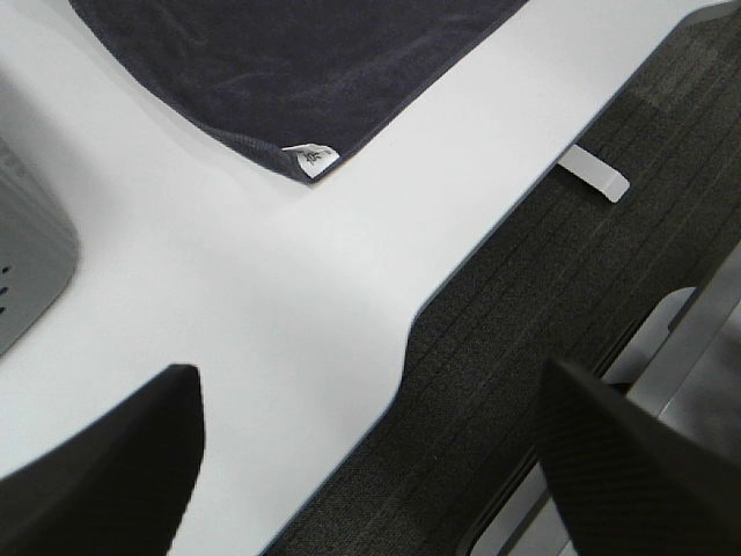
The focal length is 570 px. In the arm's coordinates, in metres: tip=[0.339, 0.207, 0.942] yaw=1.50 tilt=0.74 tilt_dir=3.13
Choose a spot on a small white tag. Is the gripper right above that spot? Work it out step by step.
Small white tag: pixel (315, 156)
Where the gripper would land: (386, 467)
Offset right in the image: about -0.043 m
Offset up in the image: about 0.186 m
Image right, in the arm's axes = (cos(yaw), sin(yaw)) = (cos(1.50), sin(1.50)) = (0.071, 0.997)
Image up, in the arm's axes = (-sin(yaw), cos(yaw)) = (-0.997, 0.071)
Move = offset right * image right + offset up * image up = -0.043 * (0.071, 0.997) + 0.186 * (-0.997, 0.071) = (-0.188, -0.030) m
New position = tip + move = (0.339, 0.207) + (-0.188, -0.030) = (0.151, 0.177) m
Distance to move = sqrt((-0.188)^2 + (-0.030)^2) = 0.190 m
Lined up (within 0.02 m)? 0.190 >= 0.02, so no
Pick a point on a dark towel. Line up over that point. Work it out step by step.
Dark towel: pixel (271, 75)
Where the gripper would land: (386, 467)
Offset right in the image: about -0.079 m
Offset up in the image: about 0.258 m
Image right, in the arm's axes = (cos(yaw), sin(yaw)) = (cos(1.50), sin(1.50)) = (0.071, 0.997)
Image up, in the arm's axes = (-sin(yaw), cos(yaw)) = (-0.997, 0.071)
Move = offset right * image right + offset up * image up = -0.079 * (0.071, 0.997) + 0.258 * (-0.997, 0.071) = (-0.263, -0.060) m
New position = tip + move = (0.339, 0.207) + (-0.263, -0.060) = (0.076, 0.147) m
Distance to move = sqrt((-0.263)^2 + (-0.060)^2) = 0.270 m
Lined up before the move (within 0.02 m)? 0.270 >= 0.02, so no
